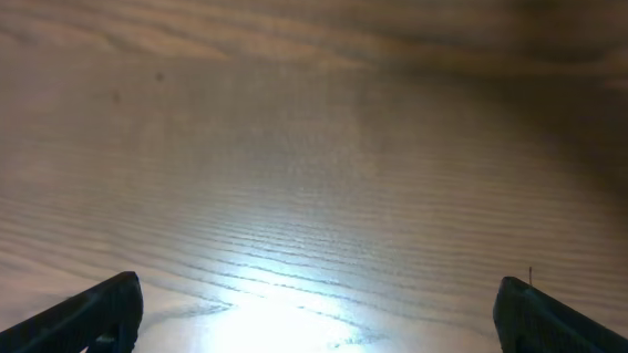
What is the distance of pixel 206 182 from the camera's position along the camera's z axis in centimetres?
26.3

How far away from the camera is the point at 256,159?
0.258 metres

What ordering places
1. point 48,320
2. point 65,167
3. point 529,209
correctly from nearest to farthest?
point 48,320 < point 529,209 < point 65,167

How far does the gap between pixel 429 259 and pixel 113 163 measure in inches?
9.51

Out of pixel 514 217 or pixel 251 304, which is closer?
pixel 514 217

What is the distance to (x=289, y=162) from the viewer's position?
0.834ft

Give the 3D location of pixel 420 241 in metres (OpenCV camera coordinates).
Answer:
(0.072, 0.044, 0.242)

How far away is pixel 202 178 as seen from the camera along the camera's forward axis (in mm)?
264

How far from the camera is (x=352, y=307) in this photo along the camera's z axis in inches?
9.78

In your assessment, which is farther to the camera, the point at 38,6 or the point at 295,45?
the point at 38,6

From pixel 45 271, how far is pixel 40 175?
0.249 feet

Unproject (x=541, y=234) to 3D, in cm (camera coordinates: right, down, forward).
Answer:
(14.7, 3.7, 23.1)

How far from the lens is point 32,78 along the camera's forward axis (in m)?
0.284

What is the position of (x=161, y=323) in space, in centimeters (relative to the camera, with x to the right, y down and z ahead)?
(-11.4, 11.0, 26.9)

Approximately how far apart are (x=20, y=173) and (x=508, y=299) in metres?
0.346

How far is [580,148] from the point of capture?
0.226 metres

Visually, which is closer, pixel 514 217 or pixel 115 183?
pixel 514 217

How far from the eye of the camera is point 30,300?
0.285m

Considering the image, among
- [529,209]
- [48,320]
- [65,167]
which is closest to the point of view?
[48,320]

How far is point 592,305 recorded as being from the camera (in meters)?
0.226

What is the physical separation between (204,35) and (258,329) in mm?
217

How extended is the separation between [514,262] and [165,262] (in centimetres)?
24.4

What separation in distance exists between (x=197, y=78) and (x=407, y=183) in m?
0.168
